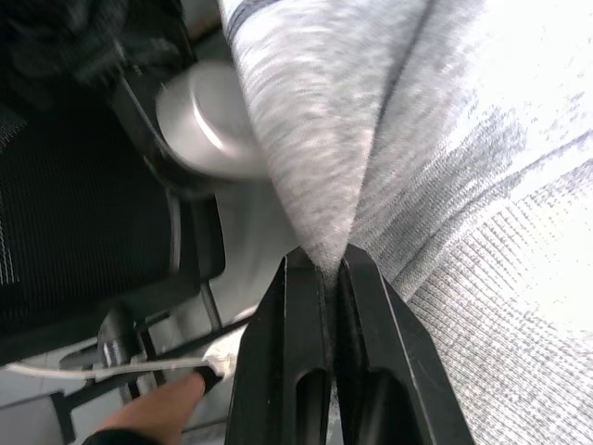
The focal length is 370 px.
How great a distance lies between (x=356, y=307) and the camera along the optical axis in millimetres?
69

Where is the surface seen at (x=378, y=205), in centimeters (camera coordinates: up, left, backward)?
(0.4, -2.1, -9.0)

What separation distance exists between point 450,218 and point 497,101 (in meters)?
0.034

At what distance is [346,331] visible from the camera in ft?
0.233

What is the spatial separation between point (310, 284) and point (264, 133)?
3.4 cm

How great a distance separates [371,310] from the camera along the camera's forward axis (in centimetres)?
6.9

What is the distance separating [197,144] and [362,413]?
0.700ft

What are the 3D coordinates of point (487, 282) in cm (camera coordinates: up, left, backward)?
(-1.5, -4.8, -8.8)

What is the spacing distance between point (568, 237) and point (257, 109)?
81mm

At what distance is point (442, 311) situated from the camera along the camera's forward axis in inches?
3.61

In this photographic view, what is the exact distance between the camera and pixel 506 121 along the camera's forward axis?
0.302 ft

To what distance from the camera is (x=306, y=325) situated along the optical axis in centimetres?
6.4

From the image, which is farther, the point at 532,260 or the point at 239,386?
the point at 532,260

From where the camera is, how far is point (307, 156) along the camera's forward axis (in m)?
0.076

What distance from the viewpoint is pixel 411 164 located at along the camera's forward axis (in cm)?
9.1

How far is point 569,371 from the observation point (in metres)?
0.084

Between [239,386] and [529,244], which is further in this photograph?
[529,244]

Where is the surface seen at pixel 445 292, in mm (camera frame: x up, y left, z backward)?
(-18, -38, -91)

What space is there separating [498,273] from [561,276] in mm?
15

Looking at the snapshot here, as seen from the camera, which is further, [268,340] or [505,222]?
[505,222]
